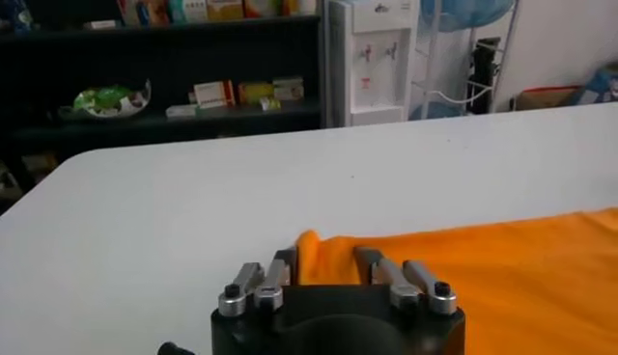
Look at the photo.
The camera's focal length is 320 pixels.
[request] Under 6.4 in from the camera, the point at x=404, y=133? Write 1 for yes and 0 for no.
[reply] 0
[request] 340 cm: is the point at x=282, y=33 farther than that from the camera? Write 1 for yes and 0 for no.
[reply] 0
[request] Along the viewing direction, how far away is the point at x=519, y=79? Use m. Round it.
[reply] 1.77 m.
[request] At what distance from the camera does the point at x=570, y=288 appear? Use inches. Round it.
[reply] The camera is 8 in from the point at x=570, y=288.
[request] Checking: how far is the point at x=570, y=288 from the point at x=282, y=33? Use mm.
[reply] That's roughly 1512 mm.
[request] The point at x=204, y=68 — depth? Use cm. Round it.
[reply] The point at x=204, y=68 sits about 152 cm away.
